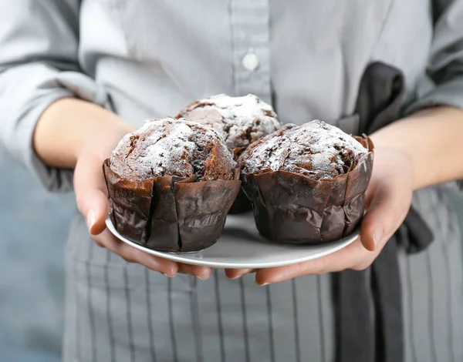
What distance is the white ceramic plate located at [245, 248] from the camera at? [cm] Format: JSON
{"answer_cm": 51.2}
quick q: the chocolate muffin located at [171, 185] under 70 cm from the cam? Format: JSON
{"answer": true}
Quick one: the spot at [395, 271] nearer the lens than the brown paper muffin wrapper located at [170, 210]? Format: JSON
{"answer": false}
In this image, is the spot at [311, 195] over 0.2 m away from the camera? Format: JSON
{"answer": true}
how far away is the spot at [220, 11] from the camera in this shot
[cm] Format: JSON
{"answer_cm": 63.4}
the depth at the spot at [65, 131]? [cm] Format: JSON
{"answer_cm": 64.0}
